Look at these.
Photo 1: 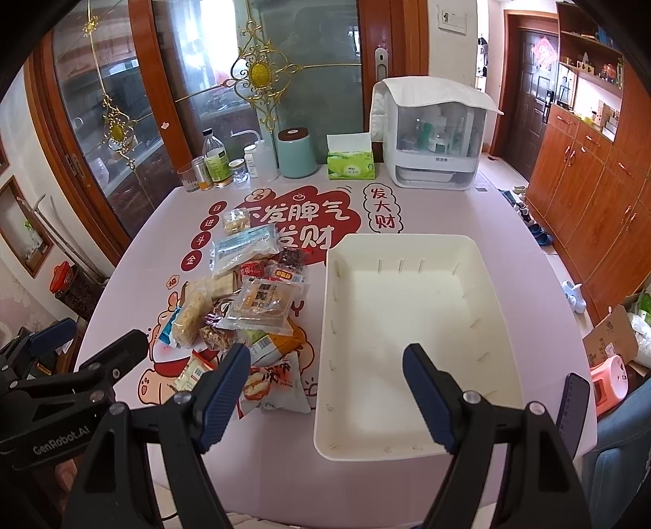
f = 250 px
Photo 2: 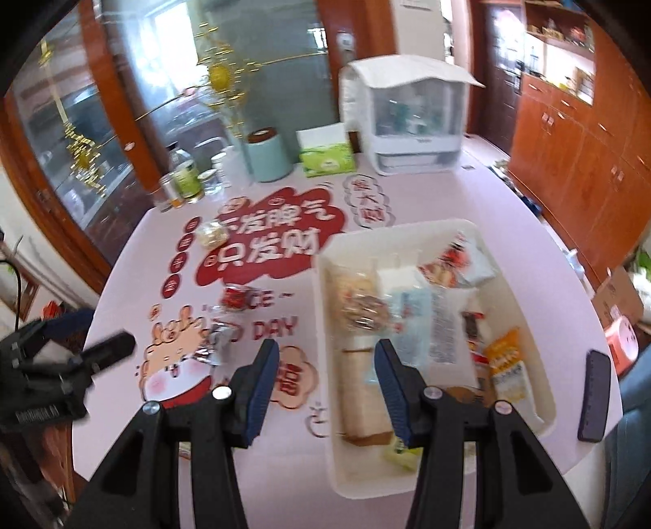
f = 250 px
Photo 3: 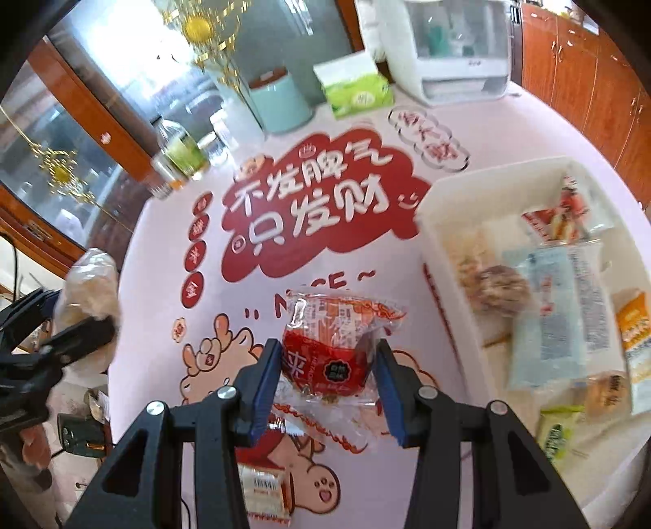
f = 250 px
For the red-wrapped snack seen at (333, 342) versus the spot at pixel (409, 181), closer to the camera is the red-wrapped snack seen at (333, 342).
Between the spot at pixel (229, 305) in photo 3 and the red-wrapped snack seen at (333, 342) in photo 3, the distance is 10 inches.
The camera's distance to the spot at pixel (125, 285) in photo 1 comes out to 19 inches.
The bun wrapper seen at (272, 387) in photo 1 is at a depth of 11 inches.
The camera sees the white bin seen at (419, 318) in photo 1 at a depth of 15 inches.
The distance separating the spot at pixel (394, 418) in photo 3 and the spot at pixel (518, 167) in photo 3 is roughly 10 inches.
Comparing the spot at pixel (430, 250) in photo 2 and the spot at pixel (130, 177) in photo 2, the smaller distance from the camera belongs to the spot at pixel (430, 250) in photo 2.
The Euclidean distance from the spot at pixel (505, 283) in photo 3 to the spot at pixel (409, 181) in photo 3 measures 8 inches.
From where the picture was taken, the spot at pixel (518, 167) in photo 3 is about 7 inches away.
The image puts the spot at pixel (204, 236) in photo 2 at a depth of 19 inches.
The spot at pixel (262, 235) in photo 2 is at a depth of 20 inches.
